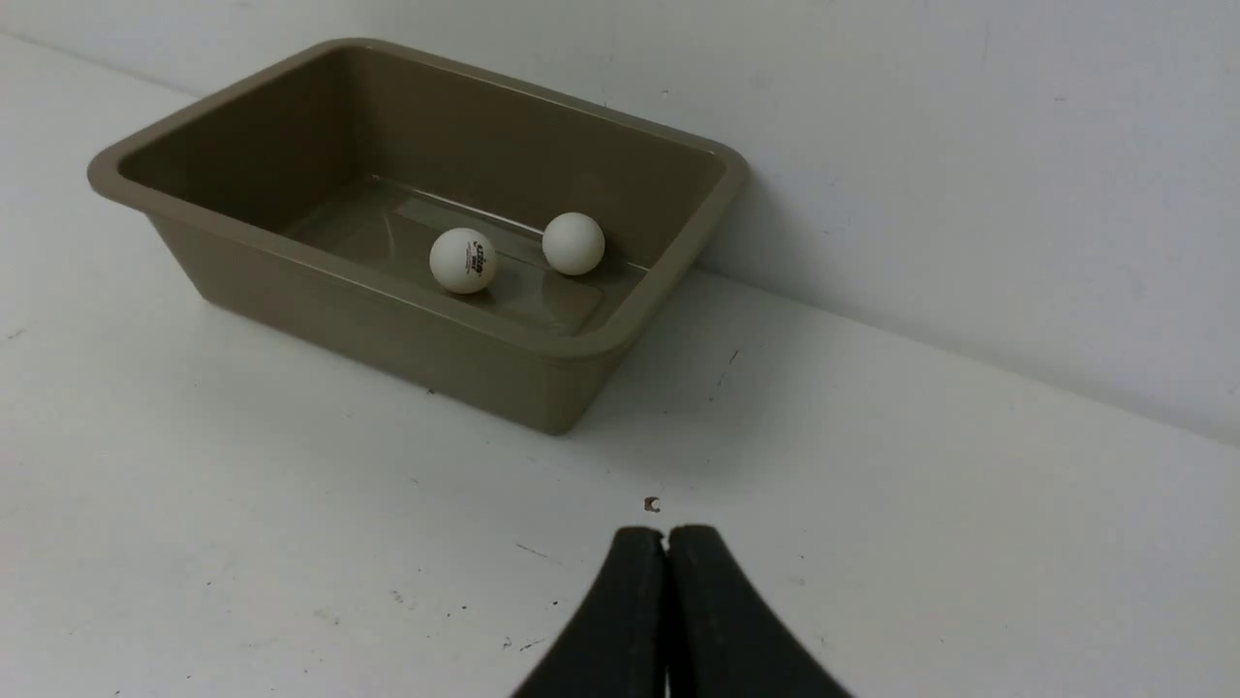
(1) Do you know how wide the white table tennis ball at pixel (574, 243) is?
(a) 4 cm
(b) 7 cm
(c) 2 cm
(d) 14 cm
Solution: (a)
